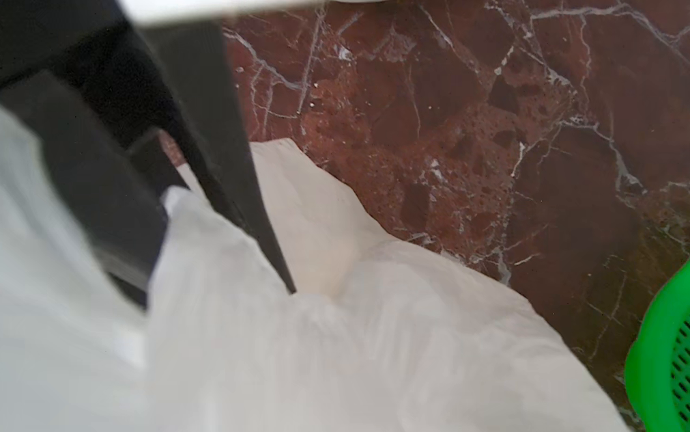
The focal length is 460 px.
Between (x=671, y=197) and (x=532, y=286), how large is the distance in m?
0.13

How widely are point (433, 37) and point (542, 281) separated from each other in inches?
7.77

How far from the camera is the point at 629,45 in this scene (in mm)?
348

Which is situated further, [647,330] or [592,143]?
[592,143]

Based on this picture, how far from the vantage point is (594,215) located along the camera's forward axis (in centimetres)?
31.5

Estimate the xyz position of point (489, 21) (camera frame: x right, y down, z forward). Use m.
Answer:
(0.118, -0.146, 0.366)

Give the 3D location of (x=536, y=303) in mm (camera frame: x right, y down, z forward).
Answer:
(135, 58, 303)

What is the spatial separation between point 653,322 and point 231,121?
0.21 m

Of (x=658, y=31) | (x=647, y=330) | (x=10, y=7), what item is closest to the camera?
(x=10, y=7)

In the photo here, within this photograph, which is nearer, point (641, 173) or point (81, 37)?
point (81, 37)

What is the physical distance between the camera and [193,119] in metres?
0.11

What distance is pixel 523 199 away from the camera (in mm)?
324

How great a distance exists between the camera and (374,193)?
1.107ft

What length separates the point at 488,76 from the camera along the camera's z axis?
1.160 feet

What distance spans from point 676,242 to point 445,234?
17.3 centimetres

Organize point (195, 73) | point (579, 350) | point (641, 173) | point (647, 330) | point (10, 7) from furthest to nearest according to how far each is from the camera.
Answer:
point (641, 173), point (579, 350), point (647, 330), point (195, 73), point (10, 7)

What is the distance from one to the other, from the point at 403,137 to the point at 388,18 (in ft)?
0.32

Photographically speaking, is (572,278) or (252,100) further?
(252,100)

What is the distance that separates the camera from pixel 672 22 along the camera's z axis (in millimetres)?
350

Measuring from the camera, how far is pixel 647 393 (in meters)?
0.20

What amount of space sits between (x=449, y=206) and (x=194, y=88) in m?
0.24

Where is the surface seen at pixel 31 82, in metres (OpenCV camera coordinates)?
(-0.051, -0.020, 0.090)

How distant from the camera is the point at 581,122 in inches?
13.19
